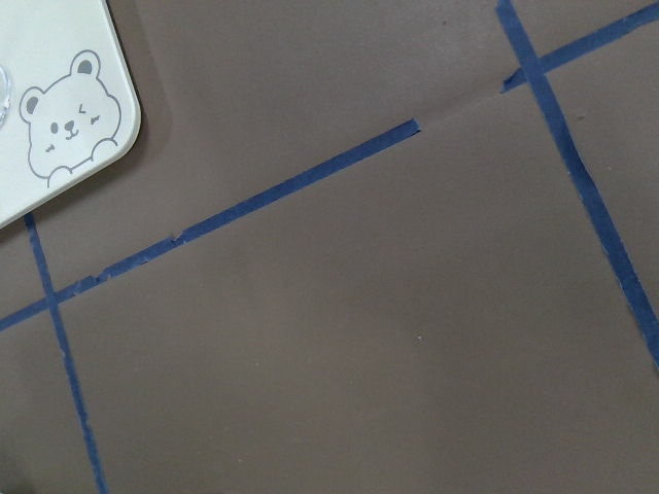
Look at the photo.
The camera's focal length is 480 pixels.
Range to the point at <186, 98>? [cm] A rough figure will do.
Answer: 36 centimeters
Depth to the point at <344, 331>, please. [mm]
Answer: 312 millimeters
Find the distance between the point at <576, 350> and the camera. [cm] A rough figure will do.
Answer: 27 centimeters
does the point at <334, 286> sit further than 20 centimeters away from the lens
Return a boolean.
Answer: true
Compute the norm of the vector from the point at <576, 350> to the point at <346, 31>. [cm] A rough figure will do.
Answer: 24 centimeters
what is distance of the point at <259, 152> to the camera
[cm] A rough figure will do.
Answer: 33 centimeters
